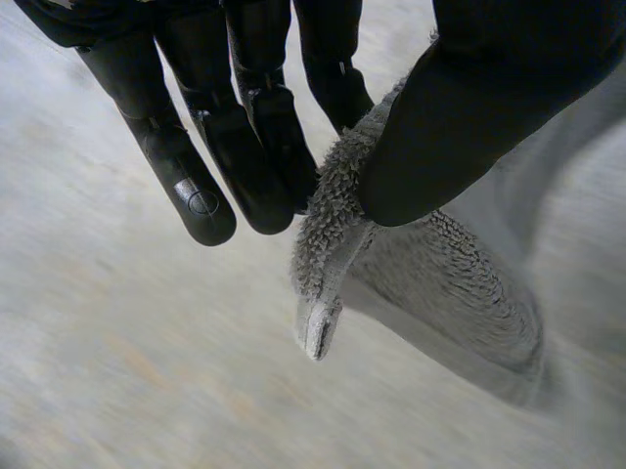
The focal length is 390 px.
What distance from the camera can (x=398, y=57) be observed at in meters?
0.63

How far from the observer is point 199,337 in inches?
21.39

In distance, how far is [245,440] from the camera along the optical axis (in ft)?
1.64

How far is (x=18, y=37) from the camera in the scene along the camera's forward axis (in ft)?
2.47

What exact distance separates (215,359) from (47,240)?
0.35 meters

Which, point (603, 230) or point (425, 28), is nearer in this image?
point (603, 230)

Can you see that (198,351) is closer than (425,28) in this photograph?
Yes

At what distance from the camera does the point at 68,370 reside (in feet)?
1.82

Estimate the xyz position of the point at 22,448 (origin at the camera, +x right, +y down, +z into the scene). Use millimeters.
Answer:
(-405, 295, 532)

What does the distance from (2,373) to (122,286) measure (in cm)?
21.5

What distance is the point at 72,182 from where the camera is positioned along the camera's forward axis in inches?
25.30

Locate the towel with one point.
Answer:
(337, 245)

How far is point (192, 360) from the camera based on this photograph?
0.54 meters

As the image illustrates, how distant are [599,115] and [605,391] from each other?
1.261 feet

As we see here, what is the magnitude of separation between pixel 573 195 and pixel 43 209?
2.693 feet

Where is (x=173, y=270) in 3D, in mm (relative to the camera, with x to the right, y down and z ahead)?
(-211, 49, 576)

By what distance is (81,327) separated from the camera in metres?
0.57
